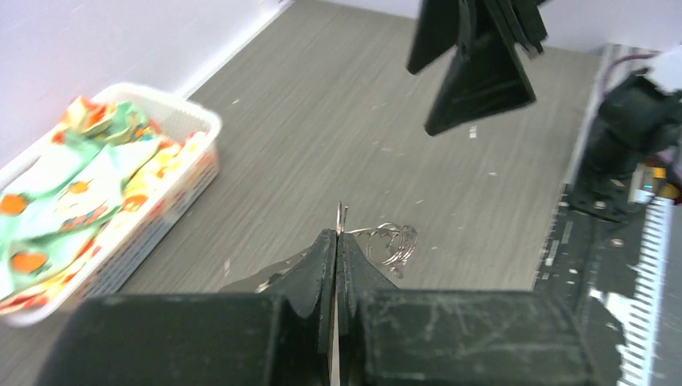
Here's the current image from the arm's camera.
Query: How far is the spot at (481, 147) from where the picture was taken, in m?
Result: around 0.565 metres
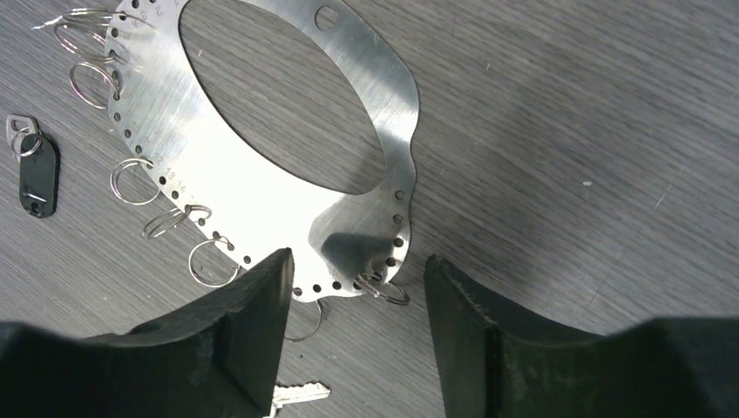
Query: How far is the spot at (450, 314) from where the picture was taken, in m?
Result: around 0.103 metres
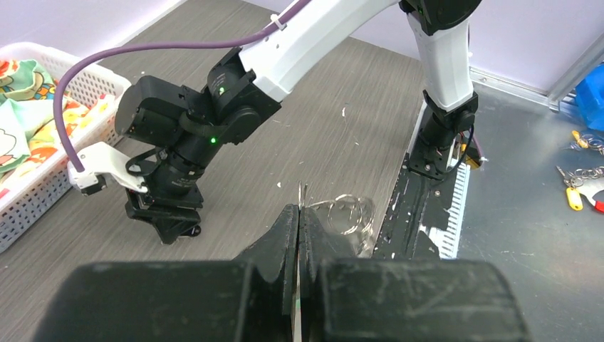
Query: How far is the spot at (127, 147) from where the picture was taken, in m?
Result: around 0.570 metres
